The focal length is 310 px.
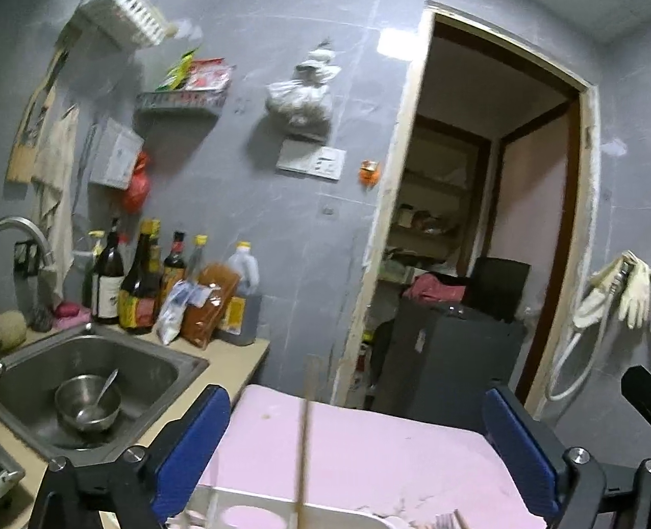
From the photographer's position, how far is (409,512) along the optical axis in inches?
11.24

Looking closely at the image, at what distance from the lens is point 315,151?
0.810 meters

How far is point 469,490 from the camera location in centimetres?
32.9

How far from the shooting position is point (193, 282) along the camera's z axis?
742 millimetres

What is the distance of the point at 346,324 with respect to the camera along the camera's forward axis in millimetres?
847

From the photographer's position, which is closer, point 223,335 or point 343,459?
point 343,459

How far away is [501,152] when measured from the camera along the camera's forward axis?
186.6 cm

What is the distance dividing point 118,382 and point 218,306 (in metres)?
0.313

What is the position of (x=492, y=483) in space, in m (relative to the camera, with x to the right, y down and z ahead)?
(0.253, 0.334, 0.344)

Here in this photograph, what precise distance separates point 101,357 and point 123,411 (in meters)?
0.133

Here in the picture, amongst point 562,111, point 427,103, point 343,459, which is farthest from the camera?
point 427,103

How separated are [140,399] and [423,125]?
7.395ft

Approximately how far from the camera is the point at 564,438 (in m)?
0.738

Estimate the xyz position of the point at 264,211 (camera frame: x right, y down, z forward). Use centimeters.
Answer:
(-16.6, -14.4, 82.7)

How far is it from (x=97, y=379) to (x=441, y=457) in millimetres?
734

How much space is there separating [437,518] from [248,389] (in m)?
0.392

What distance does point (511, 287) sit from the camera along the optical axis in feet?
4.245

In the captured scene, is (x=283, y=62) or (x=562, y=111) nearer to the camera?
(x=283, y=62)

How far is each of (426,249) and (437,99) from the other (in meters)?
1.117

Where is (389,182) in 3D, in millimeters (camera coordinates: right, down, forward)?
(170, -226, 827)

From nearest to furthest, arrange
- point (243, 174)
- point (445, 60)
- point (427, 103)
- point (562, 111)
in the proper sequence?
point (243, 174), point (562, 111), point (445, 60), point (427, 103)

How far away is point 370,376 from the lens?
5.925 feet

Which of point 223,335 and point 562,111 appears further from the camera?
point 562,111
